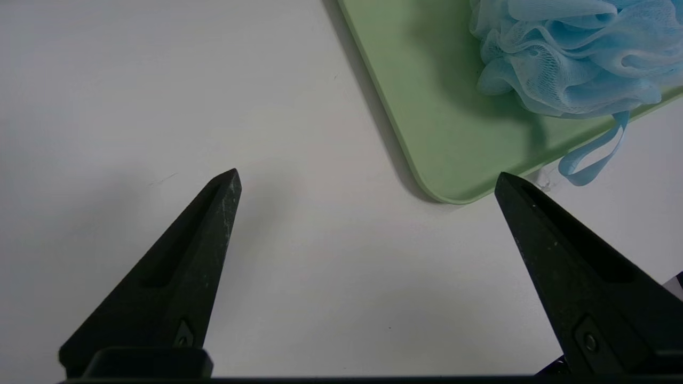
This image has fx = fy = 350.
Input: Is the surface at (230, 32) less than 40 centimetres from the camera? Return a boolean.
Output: true
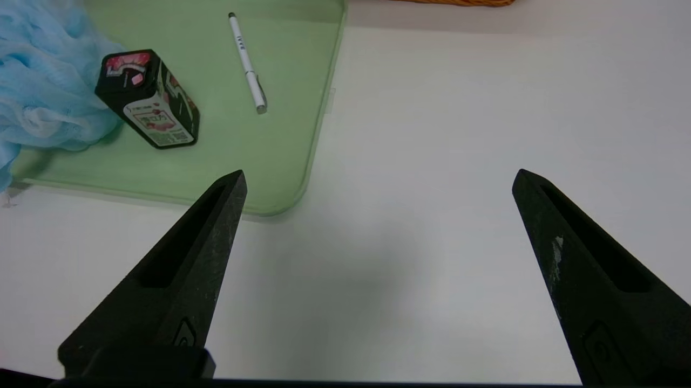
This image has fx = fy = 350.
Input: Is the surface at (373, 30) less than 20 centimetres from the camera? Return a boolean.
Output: false
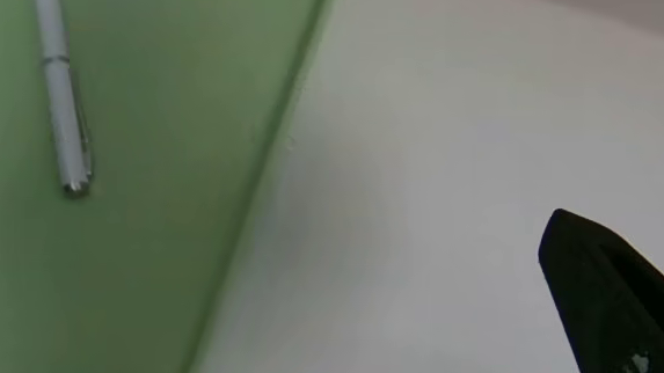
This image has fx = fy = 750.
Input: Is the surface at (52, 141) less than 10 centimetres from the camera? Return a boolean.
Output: false
